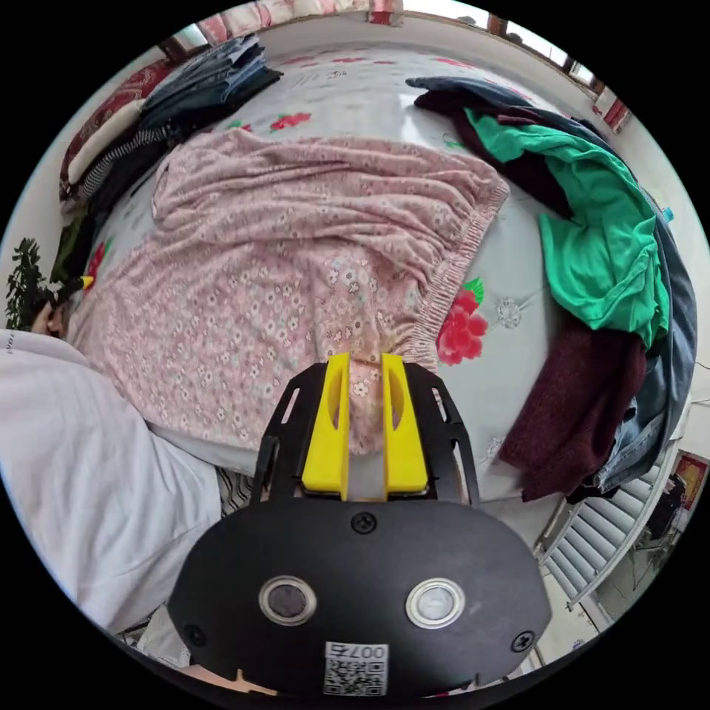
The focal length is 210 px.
Distance from camera: which is greater, the spot at (376, 539) or the spot at (467, 308)?
A. the spot at (467, 308)
B. the spot at (376, 539)
-> A. the spot at (467, 308)
When you look at this photo, can you tell me which of the two, the spot at (508, 204) or the spot at (304, 536), is positioned farther away from the camera that took it?
A. the spot at (508, 204)
B. the spot at (304, 536)
-> A. the spot at (508, 204)
Could you work out the distance between the spot at (467, 308) and the spot at (376, 539)?
A. 0.200 metres
B. 0.306 metres
-> A. 0.200 metres
From where this photo was taken, how far away is the spot at (503, 471)?
A. 0.082 metres
B. 0.172 metres
-> B. 0.172 metres
Are the camera and the spot at (528, 262) separated by more than 0.4 metres?
A. No
B. Yes
-> A. No
Using depth, how far is the spot at (508, 204) from the spot at (304, 536)?
A. 0.214 metres
B. 0.351 metres
-> B. 0.351 metres
Report the depth value at the spot at (464, 298).
A. 0.182 metres
B. 0.099 metres
C. 0.054 metres
D. 0.030 metres
-> A. 0.182 metres
